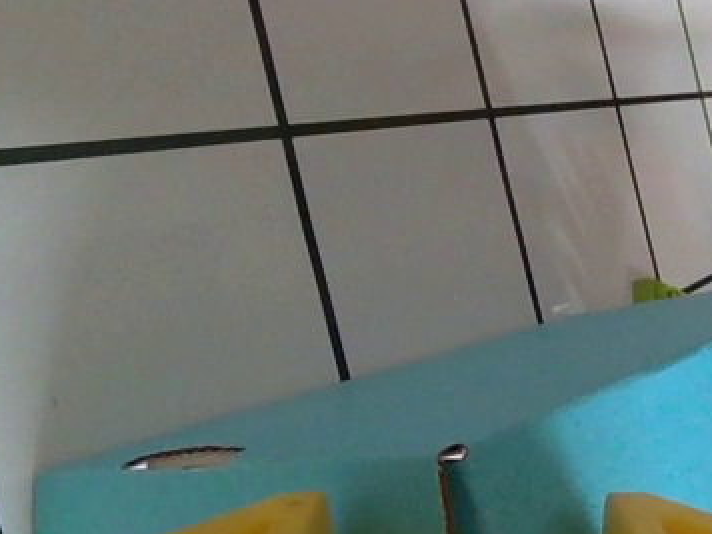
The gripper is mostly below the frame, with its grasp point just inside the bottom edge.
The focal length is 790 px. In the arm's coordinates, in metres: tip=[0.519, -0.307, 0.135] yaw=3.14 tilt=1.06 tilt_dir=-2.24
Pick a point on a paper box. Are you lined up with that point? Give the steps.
Paper box: pixel (469, 465)
Where the gripper would land if lowered vertically: (462, 528)
Error right in the image ≈ -0.008 m
Error up in the image ≈ 0.007 m
Image right, in the arm's axes = (cos(yaw), sin(yaw)) = (cos(3.14), sin(3.14)) = (-1.000, 0.002)
Image up, in the arm's axes = (-sin(yaw), cos(yaw)) = (-0.002, -1.000)
Move = error right * image right + error up * image up = -0.008 * (-1.000, 0.002) + 0.007 * (-0.002, -1.000) = (0.008, -0.007) m
New position = tip + move = (0.519, -0.307) + (0.008, -0.007) = (0.527, -0.314) m
Length of the move = sqrt(0.008^2 + (-0.007)^2) = 0.011 m
Lined up (within 0.02 m)? 0.011 < 0.02, so yes
